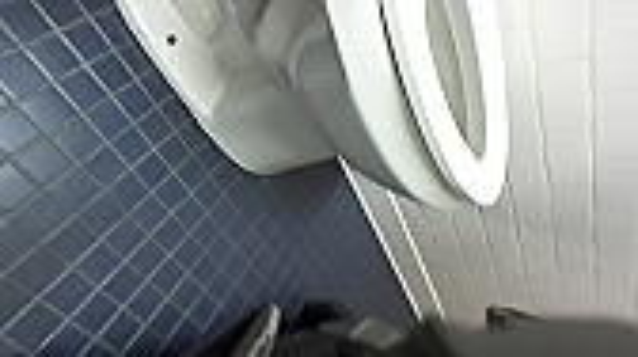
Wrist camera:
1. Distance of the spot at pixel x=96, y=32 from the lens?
539 mm
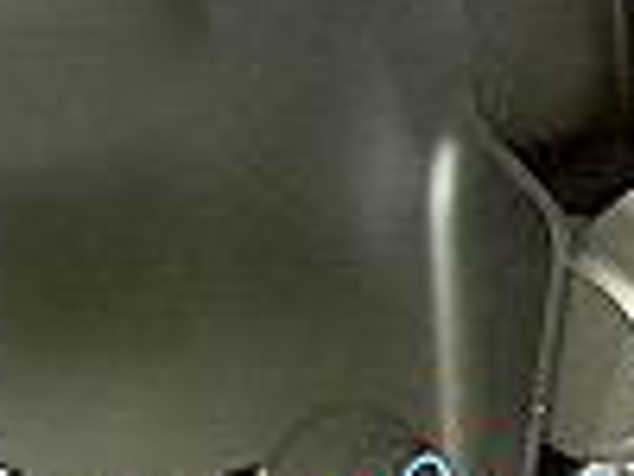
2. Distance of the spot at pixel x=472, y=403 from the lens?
285 mm
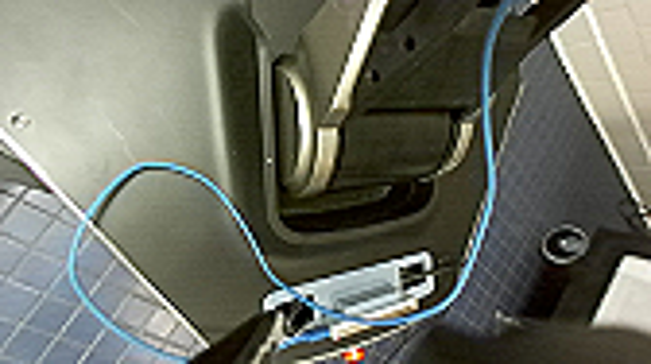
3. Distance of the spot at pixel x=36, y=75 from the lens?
251 mm
